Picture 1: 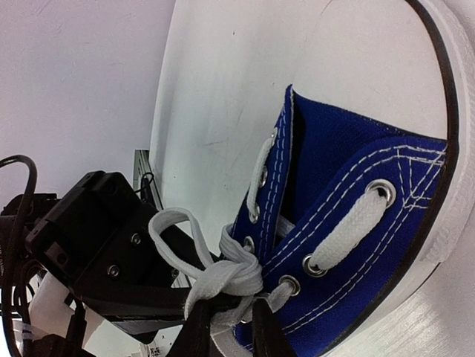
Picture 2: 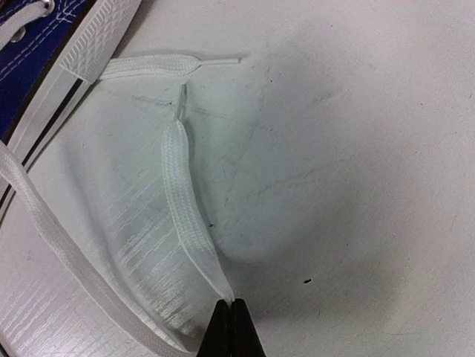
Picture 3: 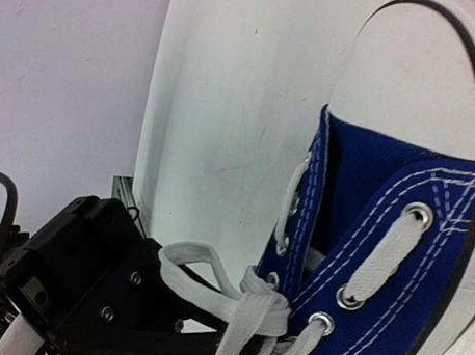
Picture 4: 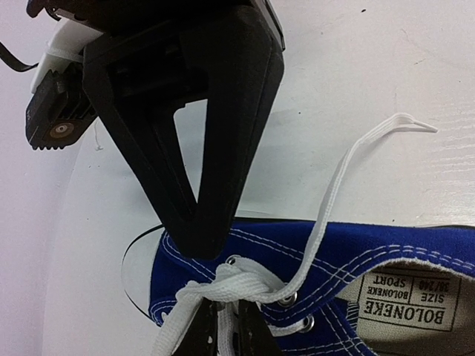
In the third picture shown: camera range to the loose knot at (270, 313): 114 mm
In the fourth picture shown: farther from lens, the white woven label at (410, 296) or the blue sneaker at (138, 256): The blue sneaker
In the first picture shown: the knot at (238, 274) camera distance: 95 mm
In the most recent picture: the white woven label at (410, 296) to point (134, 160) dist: 130 mm
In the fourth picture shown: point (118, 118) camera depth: 78 mm
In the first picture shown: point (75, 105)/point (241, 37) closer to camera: Point (241, 37)
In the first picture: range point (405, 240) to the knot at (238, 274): 62 mm
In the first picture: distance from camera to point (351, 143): 73 mm
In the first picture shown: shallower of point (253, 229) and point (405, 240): Point (405, 240)
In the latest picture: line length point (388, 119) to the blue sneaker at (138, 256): 193 mm
